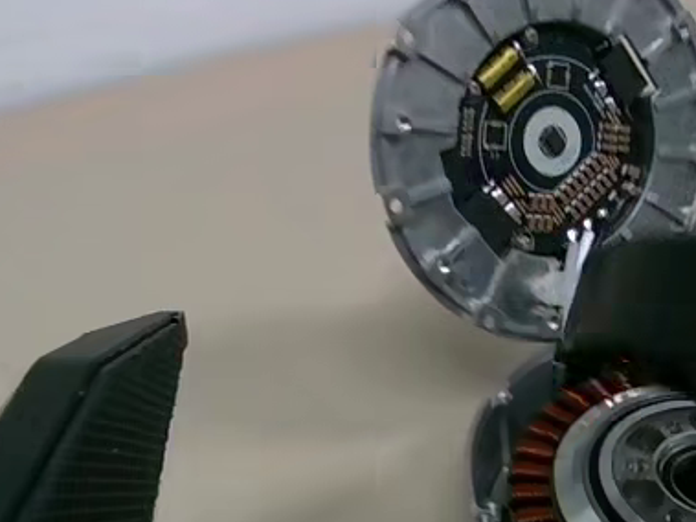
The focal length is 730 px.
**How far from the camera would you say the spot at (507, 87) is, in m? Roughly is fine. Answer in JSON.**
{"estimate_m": 0.16}

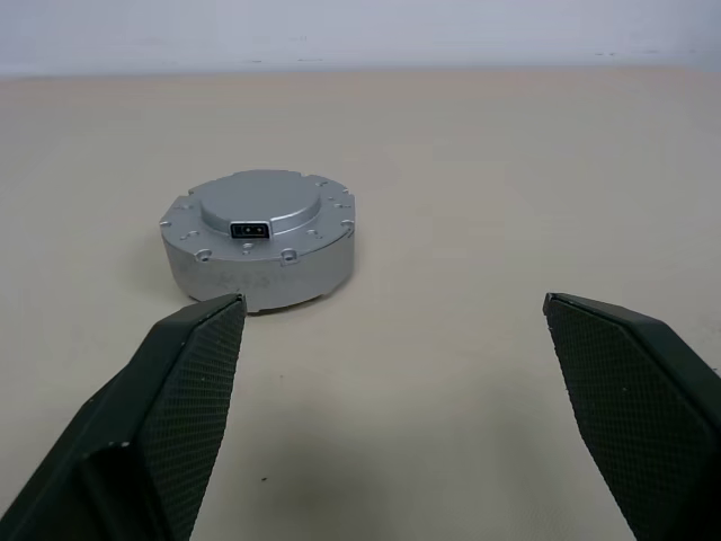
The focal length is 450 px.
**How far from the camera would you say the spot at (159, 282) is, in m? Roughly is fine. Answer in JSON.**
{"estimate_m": 0.22}

